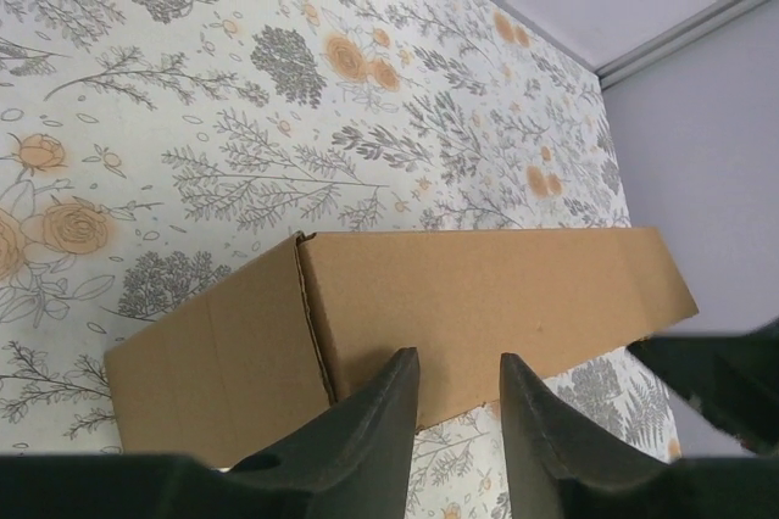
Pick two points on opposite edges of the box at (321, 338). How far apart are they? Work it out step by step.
Physical size ≈ 31.4 cm
Opposite edges: (110, 381), (676, 268)
Size in pixels = √((676 − 110)² + (381 − 268)²) = 577 px
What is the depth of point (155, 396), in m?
0.216
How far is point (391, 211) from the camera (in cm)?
42.2
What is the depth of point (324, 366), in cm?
14.0
